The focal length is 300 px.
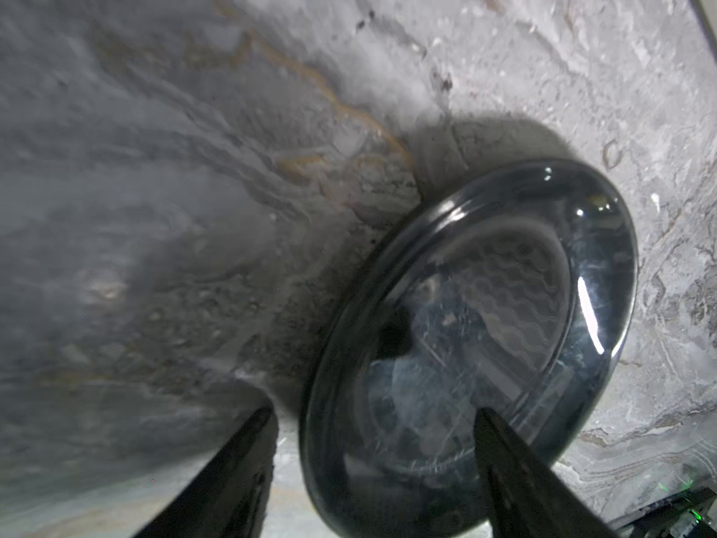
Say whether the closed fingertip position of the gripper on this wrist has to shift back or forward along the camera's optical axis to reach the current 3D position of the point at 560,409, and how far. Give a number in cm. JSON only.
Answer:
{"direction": "forward", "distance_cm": 4.5}

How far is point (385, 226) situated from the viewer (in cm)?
9.5

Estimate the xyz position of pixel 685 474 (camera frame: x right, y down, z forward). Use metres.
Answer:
(0.362, 0.212, 0.321)

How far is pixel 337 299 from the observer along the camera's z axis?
0.320 feet

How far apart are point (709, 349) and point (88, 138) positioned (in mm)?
396

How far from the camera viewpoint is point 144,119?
0.218ft

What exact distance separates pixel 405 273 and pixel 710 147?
0.193 meters

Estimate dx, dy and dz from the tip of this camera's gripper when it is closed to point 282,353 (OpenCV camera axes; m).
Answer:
(-0.029, -0.022, 0.001)

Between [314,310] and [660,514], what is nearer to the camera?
[314,310]

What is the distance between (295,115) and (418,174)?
39mm

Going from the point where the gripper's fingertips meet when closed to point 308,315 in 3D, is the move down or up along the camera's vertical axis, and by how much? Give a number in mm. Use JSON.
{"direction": "up", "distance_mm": 33}

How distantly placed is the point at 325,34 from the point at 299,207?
4.0cm

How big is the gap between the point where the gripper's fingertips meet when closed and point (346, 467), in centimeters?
2.0

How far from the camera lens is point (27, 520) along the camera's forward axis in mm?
88

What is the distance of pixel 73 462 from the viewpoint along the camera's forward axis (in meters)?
0.087

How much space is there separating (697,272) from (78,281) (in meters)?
0.307

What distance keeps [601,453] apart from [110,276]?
304 mm

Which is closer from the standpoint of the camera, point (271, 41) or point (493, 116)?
point (271, 41)

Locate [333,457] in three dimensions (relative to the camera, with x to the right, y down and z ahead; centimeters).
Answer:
(-0.8, 5.6, 10.0)

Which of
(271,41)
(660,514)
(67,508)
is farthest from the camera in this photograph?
(660,514)

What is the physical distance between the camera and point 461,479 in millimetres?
130

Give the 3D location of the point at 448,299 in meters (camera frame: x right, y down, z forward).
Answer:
(0.031, 0.010, 0.102)

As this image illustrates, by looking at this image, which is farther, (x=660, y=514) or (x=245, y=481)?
(x=660, y=514)

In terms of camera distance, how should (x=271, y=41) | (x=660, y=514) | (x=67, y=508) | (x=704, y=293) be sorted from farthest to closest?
(x=660, y=514) > (x=704, y=293) > (x=67, y=508) > (x=271, y=41)

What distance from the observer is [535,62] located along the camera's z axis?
93 millimetres

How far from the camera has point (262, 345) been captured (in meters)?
0.094

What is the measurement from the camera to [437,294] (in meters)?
0.100
